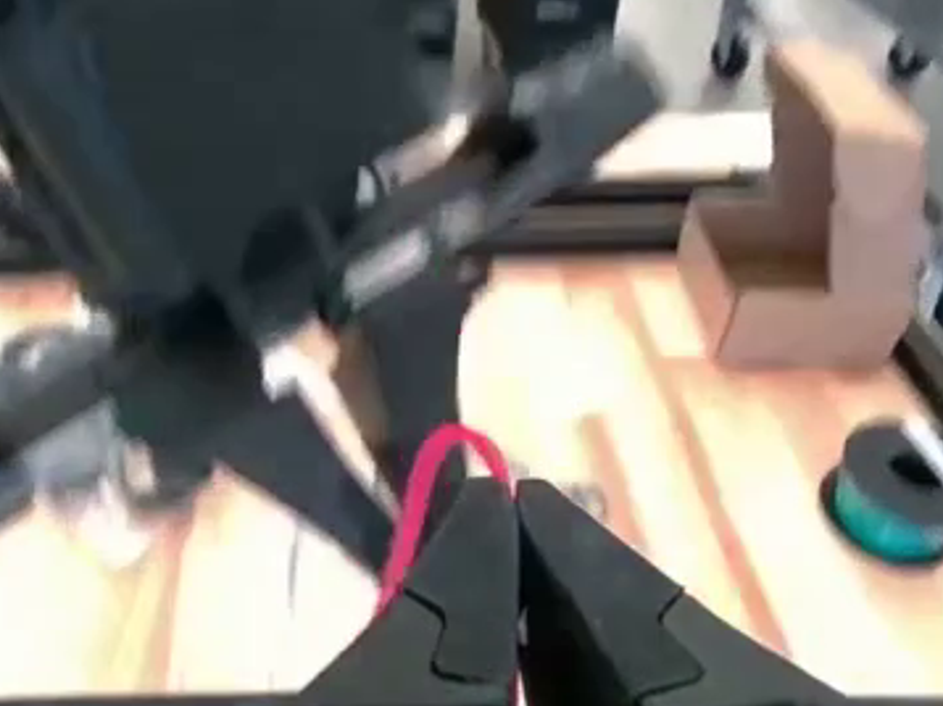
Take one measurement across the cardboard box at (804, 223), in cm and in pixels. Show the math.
True size ≈ 17.9 cm
Edge pixels: (804, 43), (804, 364)
Apparent size = 364 - 43 = 321 px
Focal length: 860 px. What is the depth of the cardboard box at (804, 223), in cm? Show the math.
Depth = focal length * true size / apparent size = 860 * 17.9 / 321 = 48.0 cm
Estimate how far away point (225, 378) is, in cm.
15.7
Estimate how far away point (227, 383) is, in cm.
15.6
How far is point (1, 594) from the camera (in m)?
0.38
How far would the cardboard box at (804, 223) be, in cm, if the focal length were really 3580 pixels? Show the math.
Depth = focal length * true size / apparent size = 3580 * 17.9 / 321 = 199.6 cm
